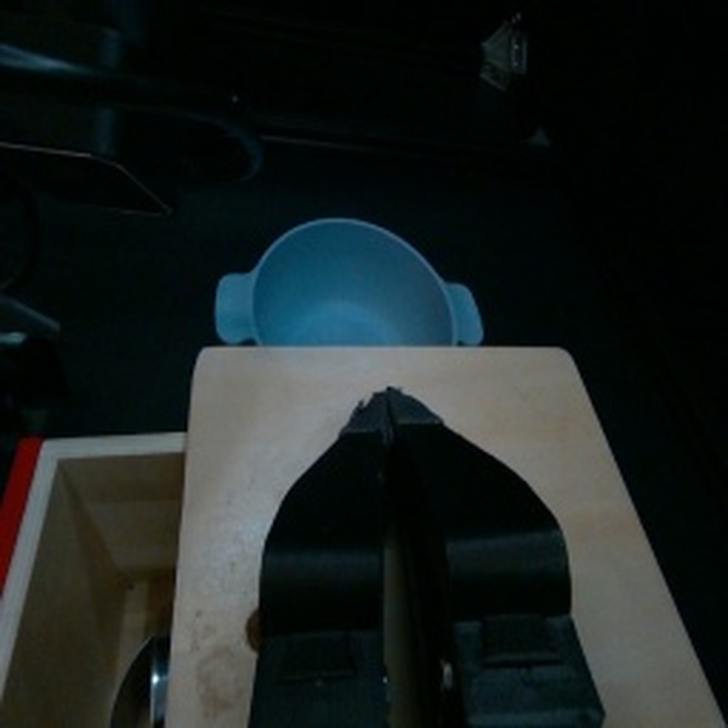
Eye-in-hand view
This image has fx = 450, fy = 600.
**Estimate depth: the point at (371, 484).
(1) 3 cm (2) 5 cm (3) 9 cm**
3

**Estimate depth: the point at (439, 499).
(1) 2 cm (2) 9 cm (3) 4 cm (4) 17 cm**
2

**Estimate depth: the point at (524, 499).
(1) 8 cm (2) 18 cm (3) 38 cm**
1

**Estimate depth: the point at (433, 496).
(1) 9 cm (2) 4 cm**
1

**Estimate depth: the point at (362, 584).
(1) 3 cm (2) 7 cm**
2

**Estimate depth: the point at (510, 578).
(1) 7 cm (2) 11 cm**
1

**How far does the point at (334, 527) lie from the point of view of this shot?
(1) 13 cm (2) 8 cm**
2

